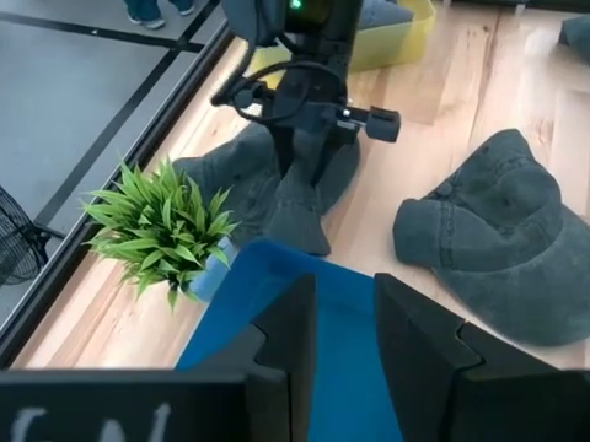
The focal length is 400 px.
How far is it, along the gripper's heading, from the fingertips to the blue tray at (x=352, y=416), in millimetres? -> 186 millimetres.
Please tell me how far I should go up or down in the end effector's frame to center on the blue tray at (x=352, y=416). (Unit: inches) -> 9.3 inches down.
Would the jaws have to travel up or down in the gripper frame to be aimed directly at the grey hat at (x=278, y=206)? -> Down.
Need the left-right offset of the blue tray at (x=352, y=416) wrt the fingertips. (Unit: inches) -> 1.1 inches right.
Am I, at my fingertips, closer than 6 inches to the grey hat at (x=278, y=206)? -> Nope.
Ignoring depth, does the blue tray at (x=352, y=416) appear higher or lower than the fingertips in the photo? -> Lower.
